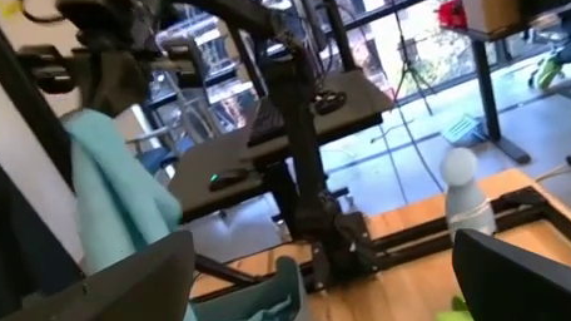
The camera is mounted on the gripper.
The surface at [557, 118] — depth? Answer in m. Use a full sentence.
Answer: The surface at [557, 118] lies at roughly 2.62 meters from the camera.
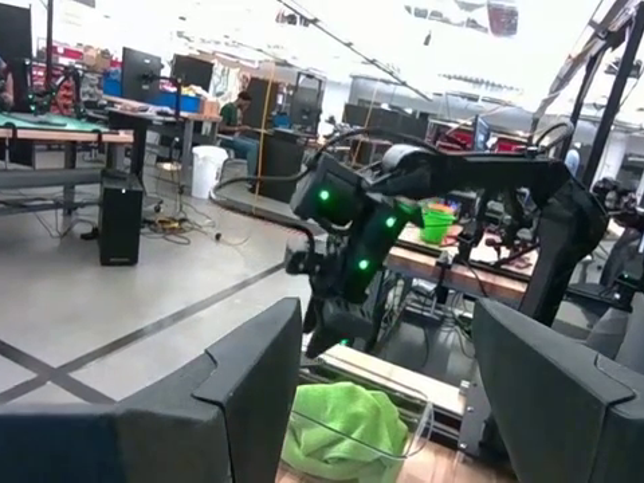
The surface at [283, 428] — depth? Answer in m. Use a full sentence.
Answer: The surface at [283, 428] lies at roughly 0.09 meters from the camera.
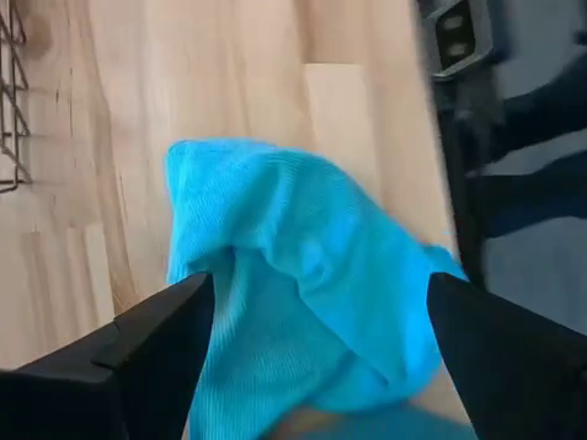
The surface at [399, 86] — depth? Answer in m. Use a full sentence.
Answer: The surface at [399, 86] lies at roughly 0.28 meters from the camera.
